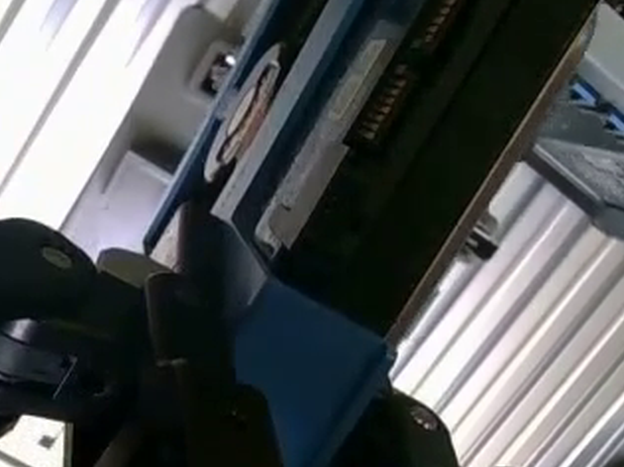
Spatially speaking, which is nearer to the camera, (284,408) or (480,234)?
(284,408)

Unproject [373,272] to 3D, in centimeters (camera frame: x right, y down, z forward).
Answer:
(0.9, 0.6, 12.0)

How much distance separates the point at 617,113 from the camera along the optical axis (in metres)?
0.315

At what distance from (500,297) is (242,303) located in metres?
0.397

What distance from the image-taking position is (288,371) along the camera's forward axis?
115mm

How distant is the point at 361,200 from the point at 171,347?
0.039 metres

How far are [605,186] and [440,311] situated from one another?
0.115 meters

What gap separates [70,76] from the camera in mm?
415

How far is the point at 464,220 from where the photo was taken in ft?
0.403

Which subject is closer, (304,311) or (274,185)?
(304,311)

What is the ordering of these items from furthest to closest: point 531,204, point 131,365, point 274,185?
point 531,204, point 274,185, point 131,365

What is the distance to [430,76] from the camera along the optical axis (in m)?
0.123

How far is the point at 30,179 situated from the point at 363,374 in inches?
13.73

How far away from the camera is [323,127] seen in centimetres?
13.5

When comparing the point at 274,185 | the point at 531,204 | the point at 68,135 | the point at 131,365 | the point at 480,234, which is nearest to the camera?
the point at 131,365

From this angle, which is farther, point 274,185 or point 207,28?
point 207,28

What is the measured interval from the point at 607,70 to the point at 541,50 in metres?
0.181

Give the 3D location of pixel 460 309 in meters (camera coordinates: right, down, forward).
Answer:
(0.090, 0.047, 0.488)

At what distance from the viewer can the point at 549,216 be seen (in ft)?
1.595

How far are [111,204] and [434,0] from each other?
1.074 ft

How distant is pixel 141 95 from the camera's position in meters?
0.422

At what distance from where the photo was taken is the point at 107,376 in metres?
0.102

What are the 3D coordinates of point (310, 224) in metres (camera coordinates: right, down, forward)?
(0.000, -0.001, 0.121)
